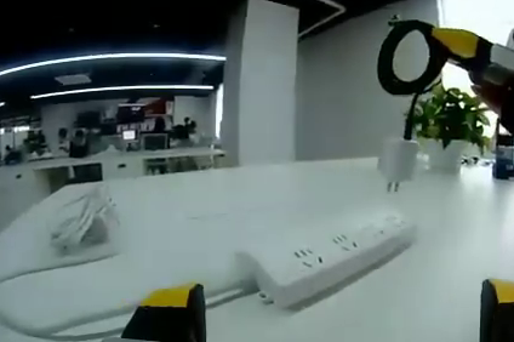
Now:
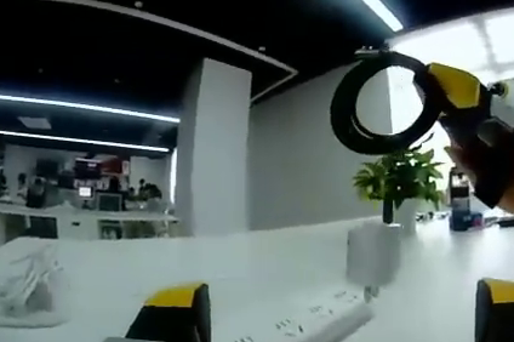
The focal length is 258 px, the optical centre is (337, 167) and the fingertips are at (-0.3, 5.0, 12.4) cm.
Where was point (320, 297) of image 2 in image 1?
[371, 219]
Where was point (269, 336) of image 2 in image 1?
[328, 249]
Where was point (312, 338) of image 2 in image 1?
[365, 254]
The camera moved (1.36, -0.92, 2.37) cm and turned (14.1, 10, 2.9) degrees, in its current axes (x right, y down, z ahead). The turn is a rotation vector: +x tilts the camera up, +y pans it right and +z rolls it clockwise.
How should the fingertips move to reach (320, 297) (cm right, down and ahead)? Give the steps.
Match in image 1: (371, 219)
Lens distortion: too large to triangulate
Estimated depth ≈ 25.9 cm
Right of the camera ≈ -1.8 cm
Down from the camera ≈ 14.4 cm
Offset = (right, down, depth) - fingertips = (-1.8, 14.4, 25.9) - (-0.3, 5.0, 12.4) = (-1.5, 9.4, 13.5) cm
Is that point where the fingertips would close? no
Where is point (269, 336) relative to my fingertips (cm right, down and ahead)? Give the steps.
Match in image 1: (328, 249)
Lens distortion: too large to triangulate
Estimated depth ≈ 17.4 cm
Right of the camera ≈ -5.5 cm
Down from the camera ≈ 13.9 cm
Offset = (right, down, depth) - fingertips = (-5.5, 13.9, 17.4) - (-0.3, 5.0, 12.4) = (-5.2, 8.9, 5.0) cm
Is that point where the fingertips would close? no
